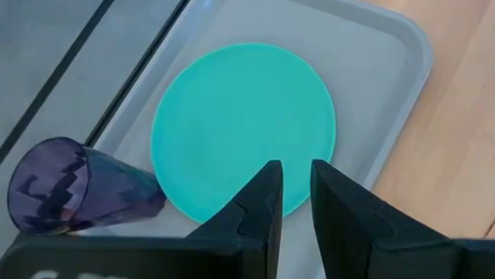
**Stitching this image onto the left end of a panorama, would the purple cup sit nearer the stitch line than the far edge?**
No

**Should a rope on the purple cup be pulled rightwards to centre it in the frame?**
Yes

